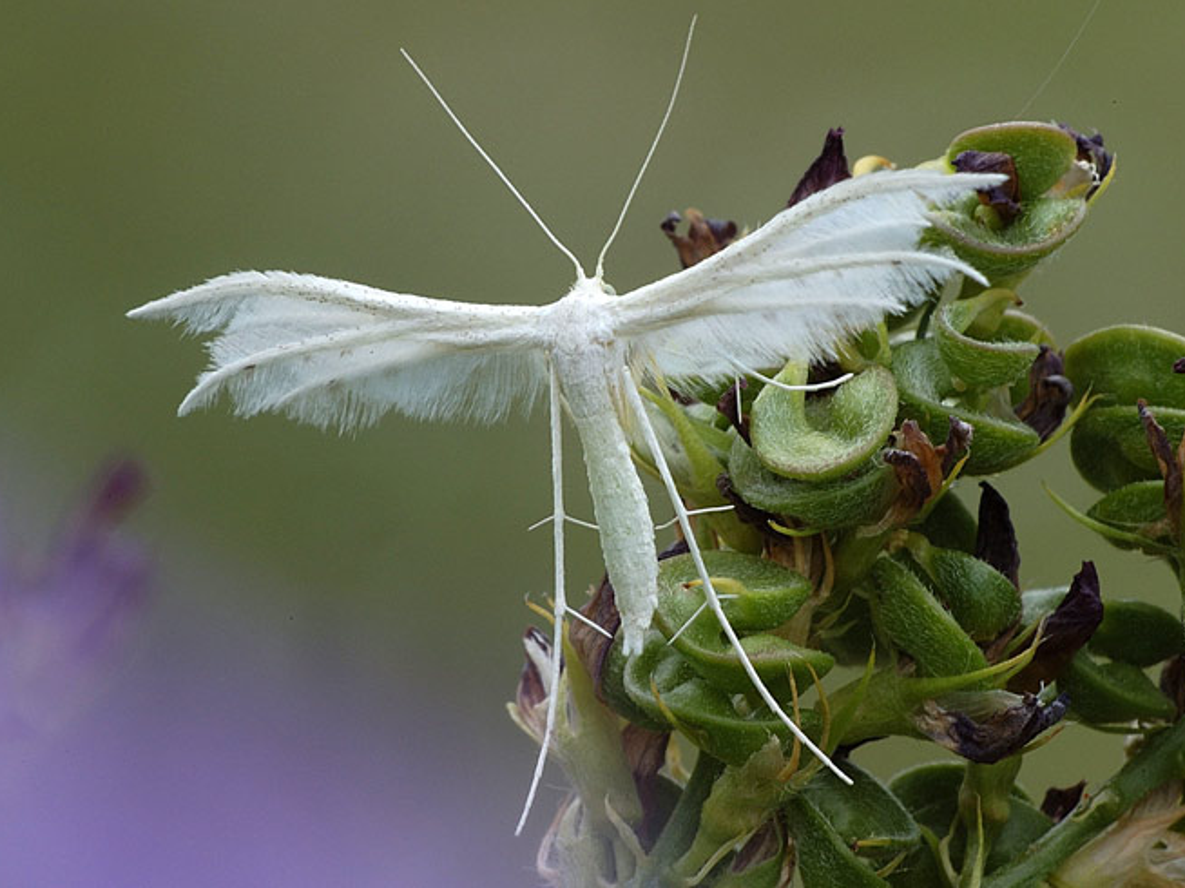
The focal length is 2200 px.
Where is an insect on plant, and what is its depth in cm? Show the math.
Position in the image: (578, 352)
Endpoints: (180, 410), (977, 279)
Apparent span = √((977 − 180)² + (410 − 279)²) = 808 px
Physical span ≈ 2.5 cm
Distance from the camera = focal length × physical span ÷ apparent span = 2200 × 2.5 ÷ 808 = 6.8 cm
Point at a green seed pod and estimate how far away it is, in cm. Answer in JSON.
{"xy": [1120, 392], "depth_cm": 6.4}
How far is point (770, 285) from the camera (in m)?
0.066
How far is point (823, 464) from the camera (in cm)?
5.8
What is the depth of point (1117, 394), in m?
0.064
